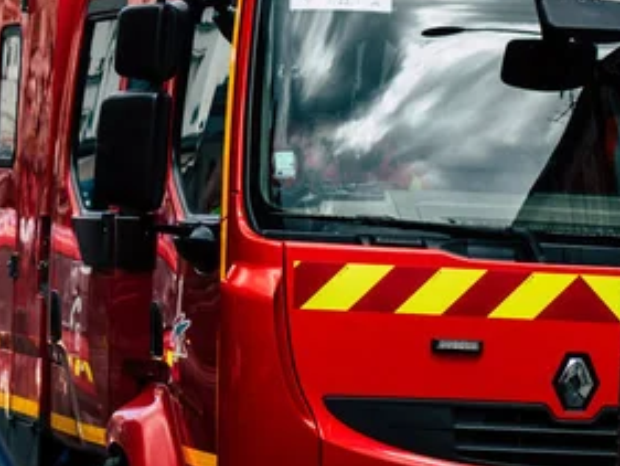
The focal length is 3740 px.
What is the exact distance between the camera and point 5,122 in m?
14.8

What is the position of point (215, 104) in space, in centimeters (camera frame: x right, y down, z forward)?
(-29, -40, 1155)

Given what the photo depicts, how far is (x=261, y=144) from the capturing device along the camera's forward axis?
1122 centimetres

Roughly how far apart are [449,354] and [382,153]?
64cm

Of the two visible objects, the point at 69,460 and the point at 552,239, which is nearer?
the point at 552,239

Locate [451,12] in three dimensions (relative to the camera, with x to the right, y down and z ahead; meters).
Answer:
(0.44, -0.68, 11.53)

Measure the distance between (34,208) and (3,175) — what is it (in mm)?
845

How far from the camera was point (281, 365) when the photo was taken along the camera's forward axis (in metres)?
11.0

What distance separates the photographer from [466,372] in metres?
11.1

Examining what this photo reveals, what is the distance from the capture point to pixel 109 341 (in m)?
12.6

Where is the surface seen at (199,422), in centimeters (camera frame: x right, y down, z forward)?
(-34, 58, 1137)

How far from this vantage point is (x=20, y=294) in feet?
47.3

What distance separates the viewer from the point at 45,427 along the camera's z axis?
14.0 meters

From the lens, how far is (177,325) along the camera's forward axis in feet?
38.3

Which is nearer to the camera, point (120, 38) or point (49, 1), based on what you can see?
point (120, 38)

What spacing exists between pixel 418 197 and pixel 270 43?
25.7 inches

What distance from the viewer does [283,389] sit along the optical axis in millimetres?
10985

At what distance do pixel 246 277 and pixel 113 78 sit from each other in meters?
1.94

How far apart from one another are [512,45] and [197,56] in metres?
1.02

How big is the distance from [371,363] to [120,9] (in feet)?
7.13
